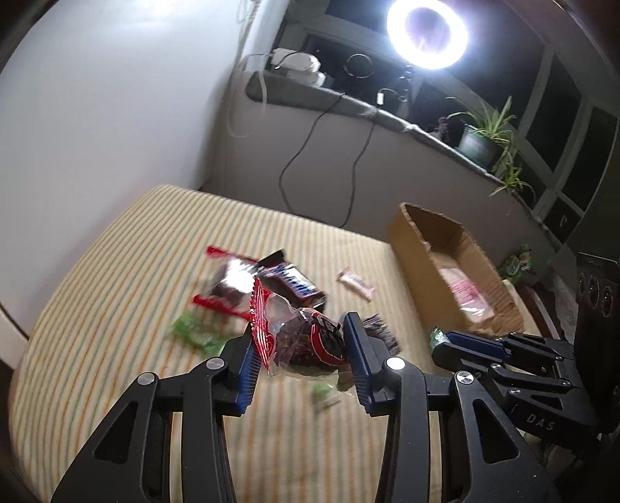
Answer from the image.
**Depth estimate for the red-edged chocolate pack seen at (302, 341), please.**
about 10.4 cm

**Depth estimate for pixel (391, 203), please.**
about 66.8 cm

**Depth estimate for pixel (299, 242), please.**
about 31.2 cm

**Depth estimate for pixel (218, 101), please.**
about 45.9 cm

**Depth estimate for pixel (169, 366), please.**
about 14.8 cm

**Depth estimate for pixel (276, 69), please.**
about 47.0 cm

